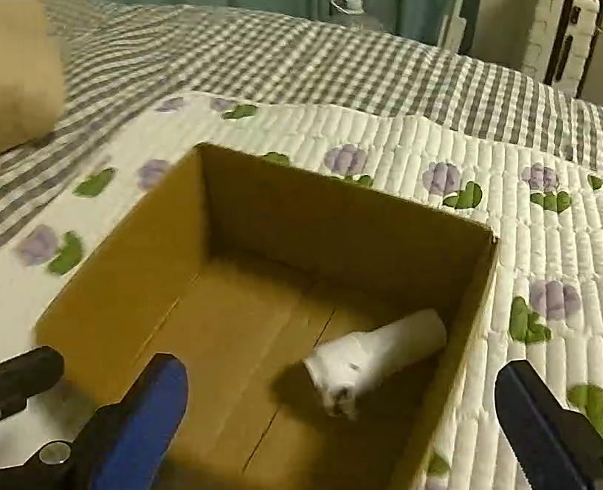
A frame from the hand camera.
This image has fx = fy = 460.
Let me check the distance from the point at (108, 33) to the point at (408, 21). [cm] 192.8 cm
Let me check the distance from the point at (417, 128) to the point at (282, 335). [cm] 27.1 cm
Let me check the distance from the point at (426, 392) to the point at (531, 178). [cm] 26.1 cm
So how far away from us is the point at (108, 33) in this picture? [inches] 24.4 in
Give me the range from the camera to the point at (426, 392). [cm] 29.3 cm
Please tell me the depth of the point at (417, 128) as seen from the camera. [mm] 470 mm
